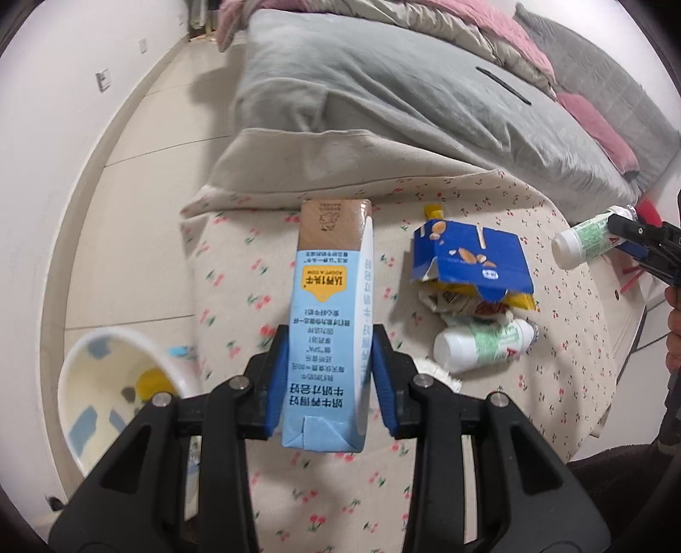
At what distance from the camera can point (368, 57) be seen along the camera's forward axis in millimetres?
177

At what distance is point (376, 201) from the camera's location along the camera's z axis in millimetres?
256

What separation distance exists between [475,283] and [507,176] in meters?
0.202

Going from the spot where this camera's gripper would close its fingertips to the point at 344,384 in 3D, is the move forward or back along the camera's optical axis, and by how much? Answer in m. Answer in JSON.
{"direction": "back", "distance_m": 0.034}

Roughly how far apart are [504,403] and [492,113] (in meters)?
0.317

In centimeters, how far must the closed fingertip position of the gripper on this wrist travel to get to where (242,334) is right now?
8.3

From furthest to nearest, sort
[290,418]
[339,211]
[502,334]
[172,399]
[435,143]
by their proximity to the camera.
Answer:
[435,143] → [502,334] → [339,211] → [290,418] → [172,399]

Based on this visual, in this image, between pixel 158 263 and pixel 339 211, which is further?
pixel 158 263

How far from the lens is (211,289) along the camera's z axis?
19.0 centimetres

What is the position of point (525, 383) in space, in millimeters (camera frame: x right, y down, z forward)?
(203, 119, 196)

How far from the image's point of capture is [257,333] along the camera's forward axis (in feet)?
0.606

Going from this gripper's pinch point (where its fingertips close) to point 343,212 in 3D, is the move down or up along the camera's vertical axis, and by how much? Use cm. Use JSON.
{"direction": "up", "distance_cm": 6.2}

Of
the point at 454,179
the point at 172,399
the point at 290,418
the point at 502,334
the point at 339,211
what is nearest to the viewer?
the point at 172,399

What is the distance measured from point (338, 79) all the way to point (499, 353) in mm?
258

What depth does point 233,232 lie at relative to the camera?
0.216m

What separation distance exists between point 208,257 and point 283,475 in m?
0.179

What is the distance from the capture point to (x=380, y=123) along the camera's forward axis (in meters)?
0.192

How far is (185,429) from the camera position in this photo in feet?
0.197

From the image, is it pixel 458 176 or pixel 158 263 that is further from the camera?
pixel 158 263

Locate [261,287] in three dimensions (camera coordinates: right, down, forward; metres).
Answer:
(-0.054, 0.015, 0.201)

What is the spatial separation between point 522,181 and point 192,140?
90.0 centimetres

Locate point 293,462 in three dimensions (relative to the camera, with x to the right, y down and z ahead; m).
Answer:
(-0.025, 0.136, 0.146)

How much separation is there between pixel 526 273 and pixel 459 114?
0.565 feet

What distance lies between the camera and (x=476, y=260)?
0.180 meters

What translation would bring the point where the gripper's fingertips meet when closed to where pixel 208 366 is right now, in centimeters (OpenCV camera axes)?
(-8.8, 3.6, 3.5)

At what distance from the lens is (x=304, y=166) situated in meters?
0.192

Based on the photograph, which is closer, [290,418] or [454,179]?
[290,418]
